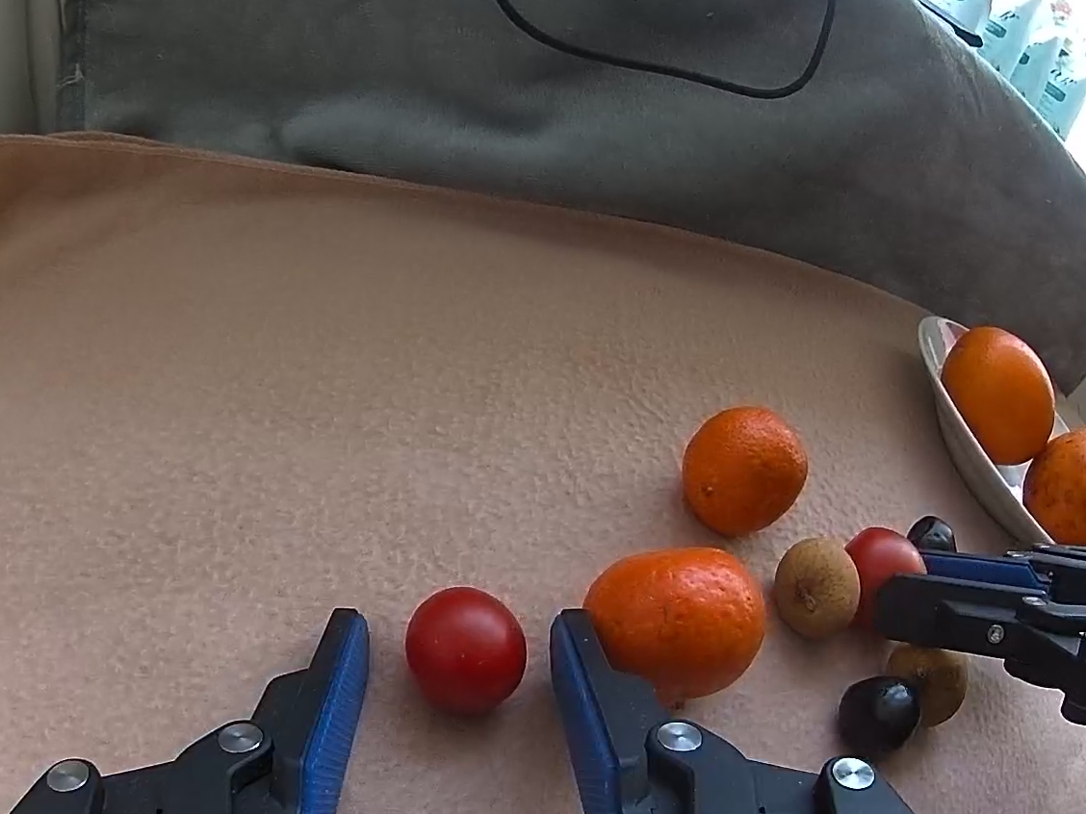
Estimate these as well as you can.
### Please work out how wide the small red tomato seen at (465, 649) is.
Around 2.3 centimeters, I'd say.

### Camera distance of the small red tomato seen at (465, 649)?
Its depth is about 10.6 centimeters.

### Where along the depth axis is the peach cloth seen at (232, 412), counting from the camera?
It's roughly 15.2 centimeters from the lens.

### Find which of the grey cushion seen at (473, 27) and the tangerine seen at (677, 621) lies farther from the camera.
Probably the grey cushion.

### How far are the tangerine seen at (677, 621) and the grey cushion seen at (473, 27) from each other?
They're about 22.2 centimeters apart.

